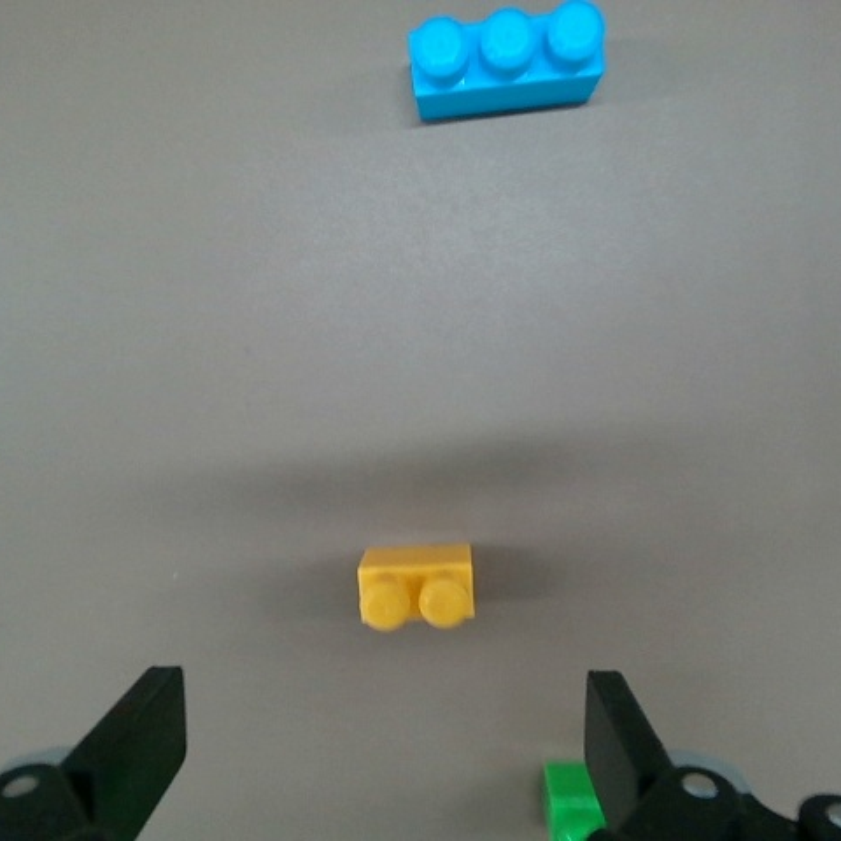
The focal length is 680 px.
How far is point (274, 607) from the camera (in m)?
0.41
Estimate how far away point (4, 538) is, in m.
0.41
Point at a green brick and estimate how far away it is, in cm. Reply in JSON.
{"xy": [572, 810], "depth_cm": 38.4}
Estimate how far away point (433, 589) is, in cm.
35.1
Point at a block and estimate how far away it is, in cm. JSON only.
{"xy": [505, 62], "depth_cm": 31.9}
